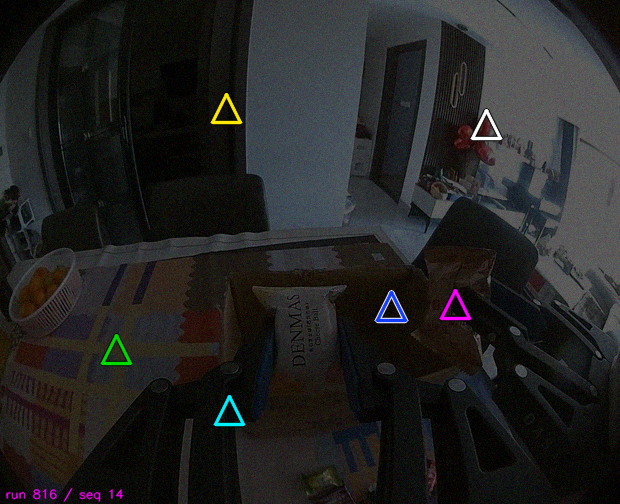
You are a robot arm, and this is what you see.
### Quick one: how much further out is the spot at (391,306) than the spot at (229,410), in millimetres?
about 260 millimeters

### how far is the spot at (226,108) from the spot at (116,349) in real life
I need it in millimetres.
about 1264 millimeters

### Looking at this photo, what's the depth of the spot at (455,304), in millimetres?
about 116 millimeters

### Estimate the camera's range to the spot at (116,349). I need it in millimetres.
about 291 millimeters

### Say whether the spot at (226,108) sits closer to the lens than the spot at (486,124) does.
yep

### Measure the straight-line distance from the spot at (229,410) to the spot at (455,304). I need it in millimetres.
about 124 millimeters

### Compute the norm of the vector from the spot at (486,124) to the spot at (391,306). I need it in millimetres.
about 2762 millimeters

